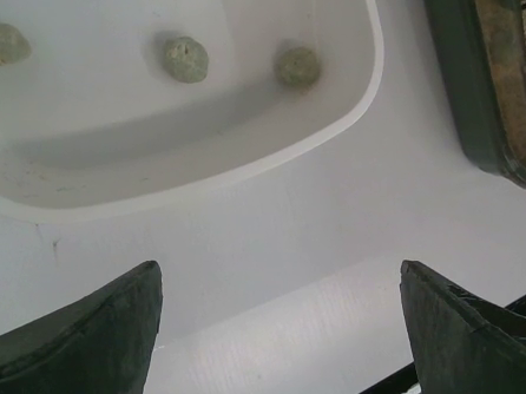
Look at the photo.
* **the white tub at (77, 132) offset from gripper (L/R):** Left: 13.5 centimeters
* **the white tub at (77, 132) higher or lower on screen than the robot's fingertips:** Higher
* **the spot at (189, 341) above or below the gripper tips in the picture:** Below
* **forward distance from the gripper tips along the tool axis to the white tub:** 15.3 centimeters
